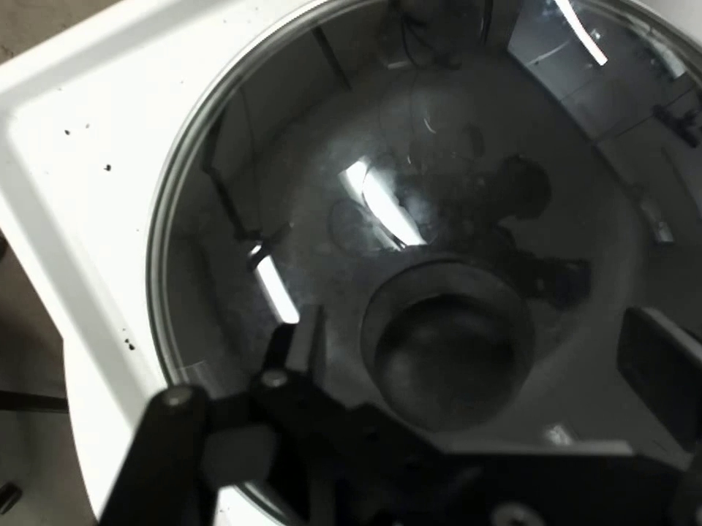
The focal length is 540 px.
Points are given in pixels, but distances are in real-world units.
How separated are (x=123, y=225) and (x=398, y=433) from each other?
0.29 metres

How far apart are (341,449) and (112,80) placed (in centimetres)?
29.6

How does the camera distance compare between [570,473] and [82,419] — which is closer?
[570,473]

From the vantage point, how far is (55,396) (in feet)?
4.18

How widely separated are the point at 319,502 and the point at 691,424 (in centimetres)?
9.1

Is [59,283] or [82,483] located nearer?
[59,283]

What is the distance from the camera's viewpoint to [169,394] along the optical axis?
0.350ft

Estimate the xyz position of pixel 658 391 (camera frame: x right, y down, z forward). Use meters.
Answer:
(0.081, 0.034, 0.138)

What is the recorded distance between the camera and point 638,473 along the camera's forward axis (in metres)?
0.09

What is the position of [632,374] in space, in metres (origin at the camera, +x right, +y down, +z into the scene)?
(0.081, 0.032, 0.152)

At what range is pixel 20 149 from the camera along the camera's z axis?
1.094ft

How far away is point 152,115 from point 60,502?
4.602ft

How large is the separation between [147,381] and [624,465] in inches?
13.61

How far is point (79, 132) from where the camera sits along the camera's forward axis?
0.33 meters

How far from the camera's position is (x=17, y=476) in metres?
1.37

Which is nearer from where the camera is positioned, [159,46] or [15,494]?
[159,46]

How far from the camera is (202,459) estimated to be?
96 mm

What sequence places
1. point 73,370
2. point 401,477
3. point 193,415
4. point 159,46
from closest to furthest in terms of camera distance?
point 401,477, point 193,415, point 159,46, point 73,370

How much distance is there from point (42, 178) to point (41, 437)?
1228 mm

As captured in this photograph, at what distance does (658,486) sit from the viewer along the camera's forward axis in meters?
0.09

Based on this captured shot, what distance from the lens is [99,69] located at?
1.027 ft

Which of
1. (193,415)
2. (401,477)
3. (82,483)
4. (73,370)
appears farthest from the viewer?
(82,483)

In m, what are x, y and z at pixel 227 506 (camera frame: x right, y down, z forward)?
(-0.091, 0.181, 0.401)
